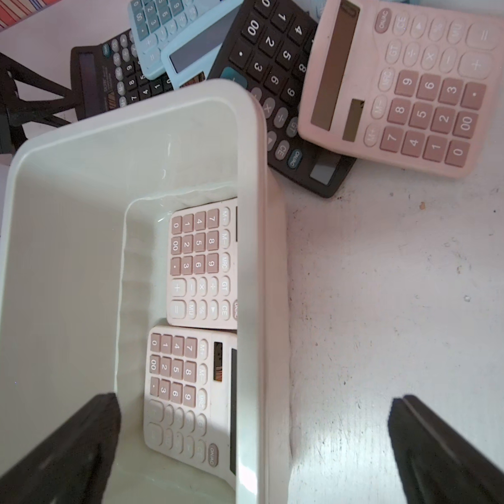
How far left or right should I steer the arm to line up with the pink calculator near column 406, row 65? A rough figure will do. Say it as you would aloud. One hundred eighteen millimetres right
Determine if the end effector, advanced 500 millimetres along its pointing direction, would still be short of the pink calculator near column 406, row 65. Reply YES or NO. NO
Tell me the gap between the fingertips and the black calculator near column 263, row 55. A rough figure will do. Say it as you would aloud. Two hundred fifty-six millimetres
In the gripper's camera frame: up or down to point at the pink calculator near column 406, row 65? Up
